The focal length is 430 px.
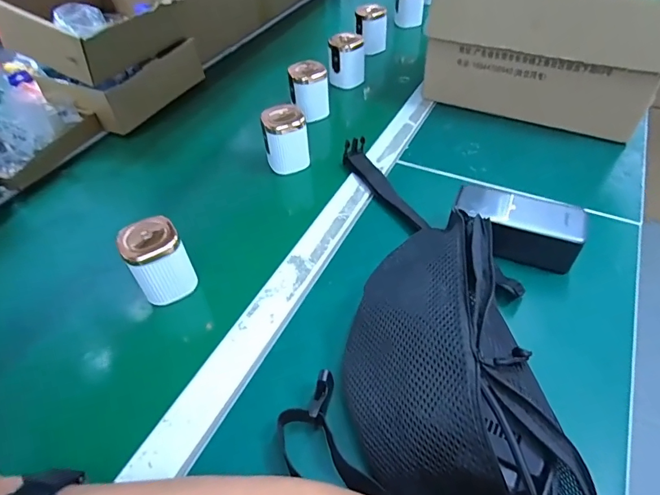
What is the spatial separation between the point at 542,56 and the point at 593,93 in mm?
82

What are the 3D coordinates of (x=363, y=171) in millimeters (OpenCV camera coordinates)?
(44, -98, 554)

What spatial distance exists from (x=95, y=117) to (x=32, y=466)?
1.638ft

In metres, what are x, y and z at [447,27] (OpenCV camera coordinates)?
(0.164, -0.307, 0.601)

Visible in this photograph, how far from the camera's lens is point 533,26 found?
546mm

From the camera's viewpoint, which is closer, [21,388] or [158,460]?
[158,460]

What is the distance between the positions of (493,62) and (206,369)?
0.550m

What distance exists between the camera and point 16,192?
586mm

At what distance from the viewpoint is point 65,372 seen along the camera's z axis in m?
0.606

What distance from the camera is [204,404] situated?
36.3cm

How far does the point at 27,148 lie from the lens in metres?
0.608

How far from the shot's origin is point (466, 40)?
0.597 meters

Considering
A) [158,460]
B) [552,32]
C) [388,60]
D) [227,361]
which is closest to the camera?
[158,460]

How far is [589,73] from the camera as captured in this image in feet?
1.799

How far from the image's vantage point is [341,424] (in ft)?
1.157

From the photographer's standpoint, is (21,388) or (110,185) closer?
(21,388)

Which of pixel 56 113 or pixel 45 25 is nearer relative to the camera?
pixel 45 25

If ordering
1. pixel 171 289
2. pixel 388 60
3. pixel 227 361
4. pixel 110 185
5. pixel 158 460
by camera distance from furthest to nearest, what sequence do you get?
pixel 388 60 → pixel 110 185 → pixel 171 289 → pixel 227 361 → pixel 158 460

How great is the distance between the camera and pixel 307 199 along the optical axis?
68.2 cm

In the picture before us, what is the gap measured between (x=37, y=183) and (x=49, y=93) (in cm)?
19.5

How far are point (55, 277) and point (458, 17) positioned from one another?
26.57 inches

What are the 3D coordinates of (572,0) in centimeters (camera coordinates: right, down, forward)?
(28.9, -29.4, 51.1)

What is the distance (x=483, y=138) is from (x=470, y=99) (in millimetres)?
76
